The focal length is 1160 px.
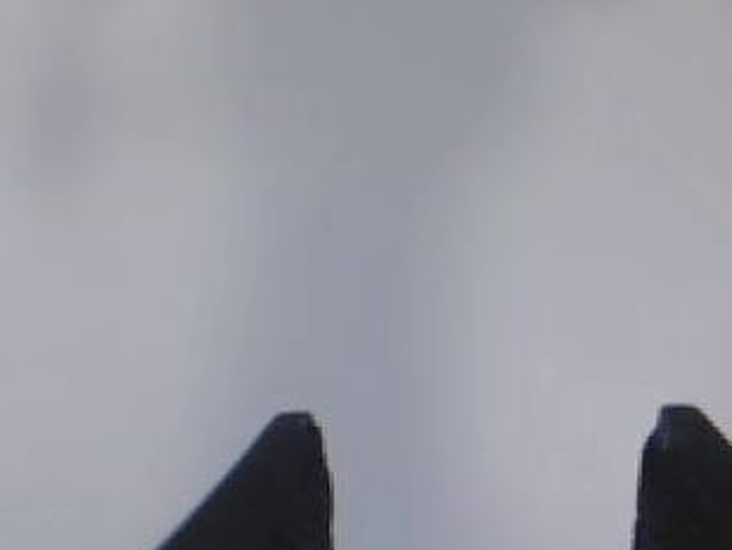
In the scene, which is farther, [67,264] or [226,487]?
[67,264]

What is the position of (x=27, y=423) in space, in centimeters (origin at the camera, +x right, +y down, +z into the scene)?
(-8.4, 3.7, 30.8)

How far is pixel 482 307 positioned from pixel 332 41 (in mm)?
73

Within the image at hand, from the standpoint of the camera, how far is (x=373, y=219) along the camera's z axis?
0.283 m

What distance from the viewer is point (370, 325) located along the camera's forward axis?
0.946ft

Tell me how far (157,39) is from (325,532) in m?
0.193

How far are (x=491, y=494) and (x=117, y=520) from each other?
0.314ft

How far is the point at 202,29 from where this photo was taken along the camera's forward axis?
281 millimetres

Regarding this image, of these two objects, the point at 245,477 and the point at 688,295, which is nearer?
the point at 245,477

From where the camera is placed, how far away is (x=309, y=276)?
0.288m

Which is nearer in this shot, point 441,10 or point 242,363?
point 441,10

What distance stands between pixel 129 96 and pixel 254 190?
3.8 centimetres

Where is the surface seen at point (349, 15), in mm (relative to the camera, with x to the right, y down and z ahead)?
(-4, -62, 274)

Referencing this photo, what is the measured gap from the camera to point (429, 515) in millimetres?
295

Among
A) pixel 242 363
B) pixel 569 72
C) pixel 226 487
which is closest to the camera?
pixel 226 487

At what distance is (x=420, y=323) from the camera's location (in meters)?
0.286

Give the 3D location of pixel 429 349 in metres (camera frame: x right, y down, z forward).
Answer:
(0.016, 0.018, 0.287)

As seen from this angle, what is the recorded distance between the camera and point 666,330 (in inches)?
10.88

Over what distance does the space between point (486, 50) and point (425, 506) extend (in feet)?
0.374

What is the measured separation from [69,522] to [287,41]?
13.5 centimetres

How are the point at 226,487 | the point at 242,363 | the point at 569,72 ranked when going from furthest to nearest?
the point at 242,363 > the point at 569,72 > the point at 226,487

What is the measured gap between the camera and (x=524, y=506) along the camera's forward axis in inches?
11.45

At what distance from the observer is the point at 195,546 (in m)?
0.093
